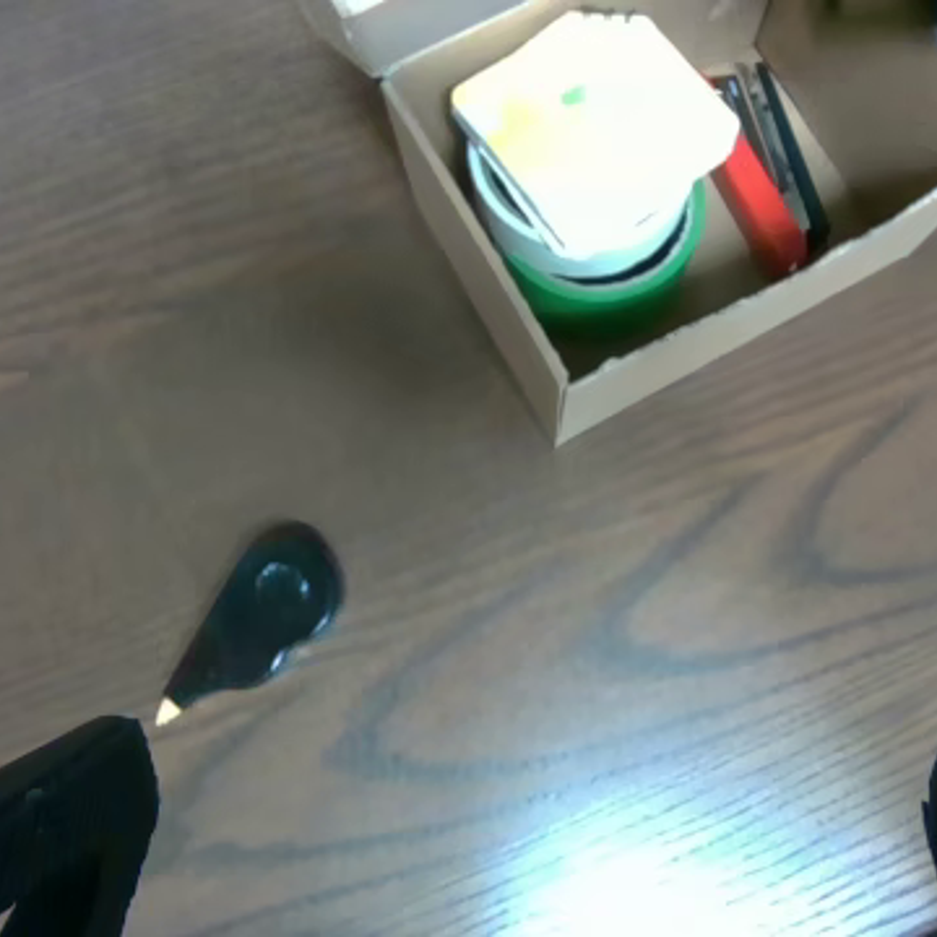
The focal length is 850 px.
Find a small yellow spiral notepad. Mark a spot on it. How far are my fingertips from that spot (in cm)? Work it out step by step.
Where the fingertips would meet: at (525, 769), depth ≈ 9.5 cm
Small yellow spiral notepad: at (599, 126), depth ≈ 30.5 cm
Forward = object depth - fingertip depth = 30.5 - 9.5 = 21.0 cm
Right of the fingertips ≈ 2.5 cm
Down from the fingertips ≈ -15.8 cm
Total distance = √(forward² + right² + down²) = √(21.0² + 2.5² + (-15.8)²) = 26.4 cm
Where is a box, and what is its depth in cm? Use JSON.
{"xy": [907, 134], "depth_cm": 34.7}
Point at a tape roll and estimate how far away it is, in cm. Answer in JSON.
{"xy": [519, 243], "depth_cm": 31.4}
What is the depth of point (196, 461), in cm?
37.9
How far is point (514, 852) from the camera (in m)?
0.348
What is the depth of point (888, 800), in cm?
35.0
